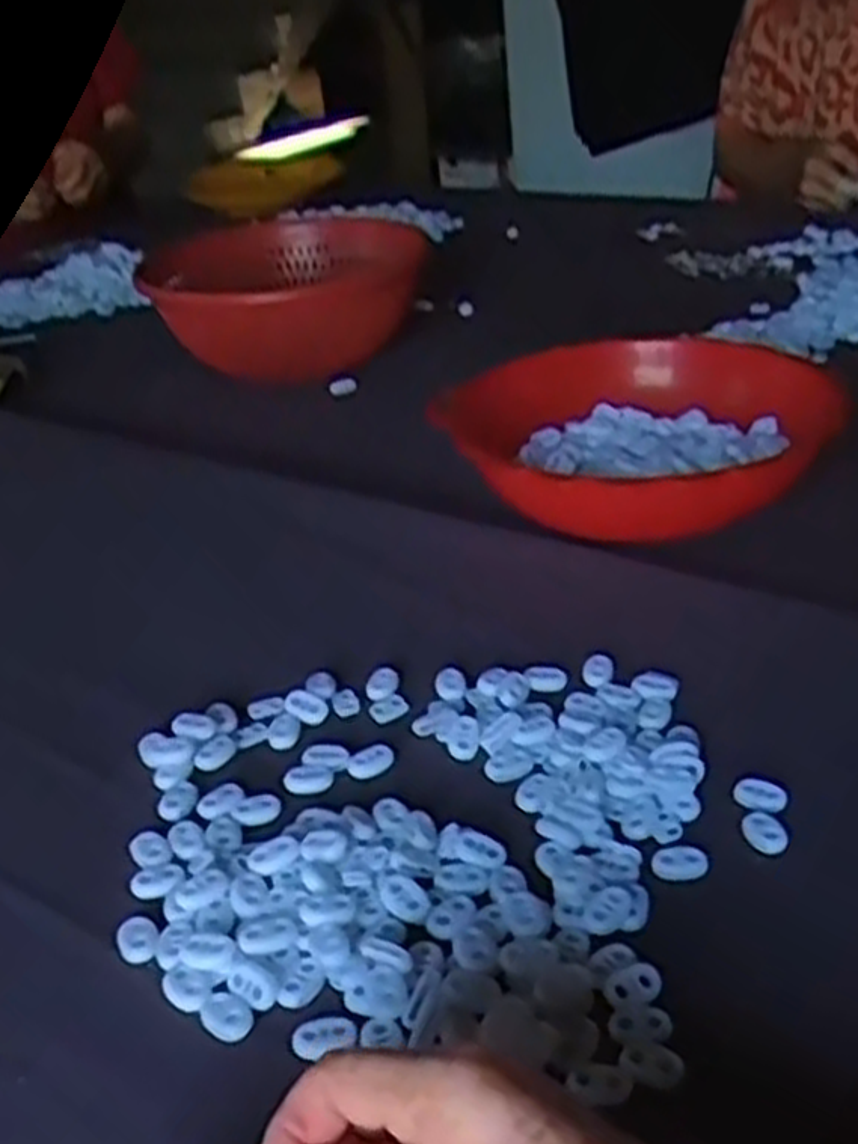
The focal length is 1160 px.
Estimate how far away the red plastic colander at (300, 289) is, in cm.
101.3
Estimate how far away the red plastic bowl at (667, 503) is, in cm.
73.9
